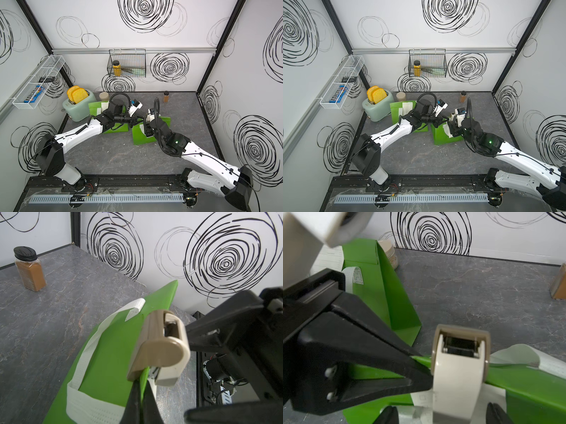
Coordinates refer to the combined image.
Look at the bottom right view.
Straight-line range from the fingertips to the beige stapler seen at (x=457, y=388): 0.018 m.
